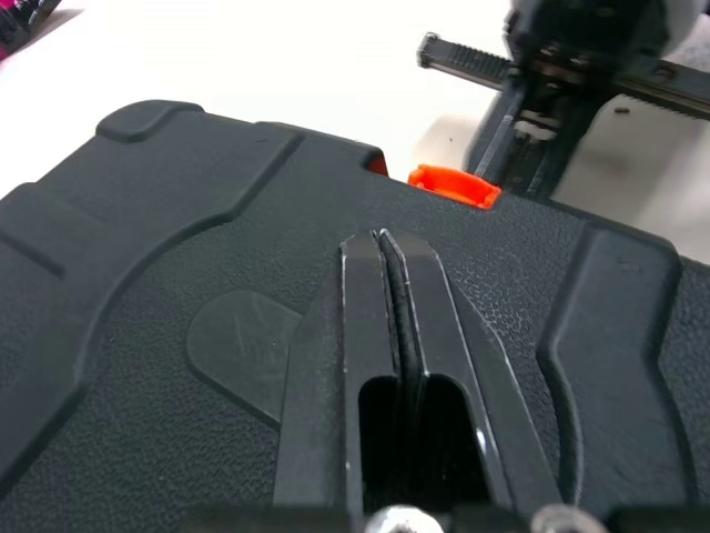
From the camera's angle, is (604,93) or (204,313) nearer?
(204,313)

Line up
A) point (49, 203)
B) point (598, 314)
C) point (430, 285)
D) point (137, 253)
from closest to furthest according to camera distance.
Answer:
1. point (430, 285)
2. point (598, 314)
3. point (137, 253)
4. point (49, 203)

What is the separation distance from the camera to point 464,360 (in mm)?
60

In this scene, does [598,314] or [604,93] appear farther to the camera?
[604,93]

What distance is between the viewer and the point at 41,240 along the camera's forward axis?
146 mm

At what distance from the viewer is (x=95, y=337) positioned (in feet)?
0.370

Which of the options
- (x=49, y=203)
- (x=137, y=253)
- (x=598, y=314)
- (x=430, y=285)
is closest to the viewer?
(x=430, y=285)

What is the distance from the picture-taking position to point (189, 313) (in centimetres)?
11.3

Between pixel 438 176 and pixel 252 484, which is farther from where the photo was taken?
pixel 438 176

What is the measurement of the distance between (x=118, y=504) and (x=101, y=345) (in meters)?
0.040

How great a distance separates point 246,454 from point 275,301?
37mm

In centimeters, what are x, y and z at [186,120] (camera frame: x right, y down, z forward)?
(-6.9, -5.9, 17.7)

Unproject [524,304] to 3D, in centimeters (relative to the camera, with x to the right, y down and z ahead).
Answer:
(4.0, 0.9, 10.4)

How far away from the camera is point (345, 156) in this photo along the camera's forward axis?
14.4 centimetres

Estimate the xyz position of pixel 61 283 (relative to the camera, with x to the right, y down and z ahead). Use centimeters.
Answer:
(-8.8, 0.5, 13.0)

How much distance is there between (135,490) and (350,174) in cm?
10.0

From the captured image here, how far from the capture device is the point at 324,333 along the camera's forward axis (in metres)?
0.066

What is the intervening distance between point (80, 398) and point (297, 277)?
0.059 metres

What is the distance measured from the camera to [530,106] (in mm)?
172

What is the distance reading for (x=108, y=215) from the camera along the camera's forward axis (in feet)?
0.484

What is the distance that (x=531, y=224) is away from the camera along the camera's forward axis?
0.119 meters

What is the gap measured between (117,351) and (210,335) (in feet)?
0.083

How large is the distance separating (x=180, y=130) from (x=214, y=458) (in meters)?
0.131
